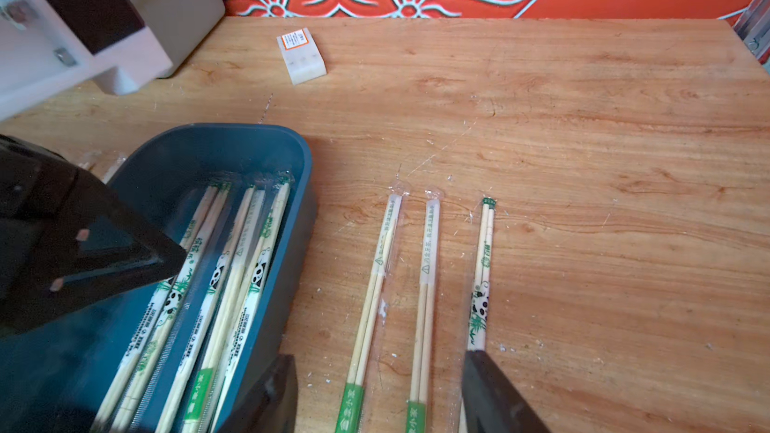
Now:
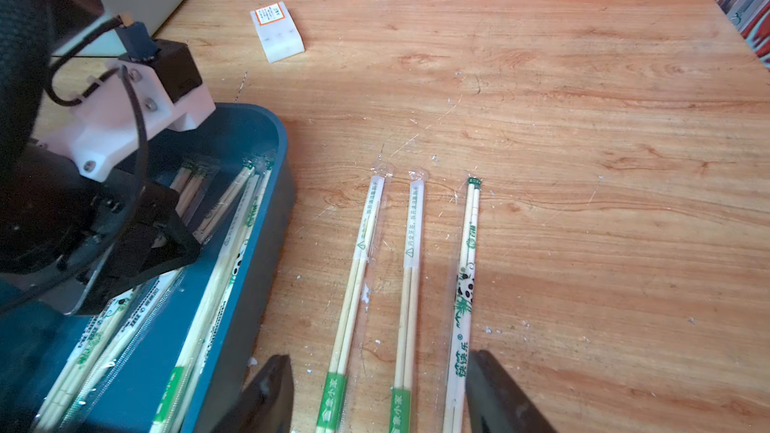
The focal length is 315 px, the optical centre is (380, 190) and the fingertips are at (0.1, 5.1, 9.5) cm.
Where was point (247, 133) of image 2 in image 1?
[271, 151]
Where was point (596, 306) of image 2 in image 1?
[611, 328]
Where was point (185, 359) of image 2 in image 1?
[211, 362]
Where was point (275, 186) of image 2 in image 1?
[300, 202]
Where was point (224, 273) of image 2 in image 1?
[241, 281]
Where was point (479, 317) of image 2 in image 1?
[494, 335]
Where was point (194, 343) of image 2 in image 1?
[219, 347]
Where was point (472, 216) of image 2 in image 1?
[487, 235]
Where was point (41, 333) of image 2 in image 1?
[77, 332]
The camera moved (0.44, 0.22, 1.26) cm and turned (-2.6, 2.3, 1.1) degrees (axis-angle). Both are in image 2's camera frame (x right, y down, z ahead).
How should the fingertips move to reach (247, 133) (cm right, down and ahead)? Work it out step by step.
Same point in image 1: (271, 151)
Lens distortion: small, but non-square pixels can throw off triangulation
Depth: about 27.1 cm
Right of the camera: about -11.4 cm
Down from the camera: about -4.6 cm
From the fingertips = (right, down, depth) - fingertips = (-11.4, -4.6, 27.1) - (0.1, 5.1, 9.5) = (-11.5, -9.7, 17.6) cm
Between the fingers? no
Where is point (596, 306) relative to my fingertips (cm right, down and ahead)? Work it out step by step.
Same point in image 1: (611, 328)
Lens distortion: small
Without the rotation = (611, 328) rotated by (2.6, -2.3, -1.1) degrees = (591, 304)
Disparity in x = 591 - 596 = -5 px, too small to triangulate
Depth: about 21.5 cm
Right of the camera: about 14.8 cm
Down from the camera: about 7.4 cm
From the fingertips = (right, down, depth) - fingertips = (14.8, 7.4, 21.5) - (0.1, 5.1, 9.5) = (14.7, 2.3, 12.0) cm
Between the fingers? no
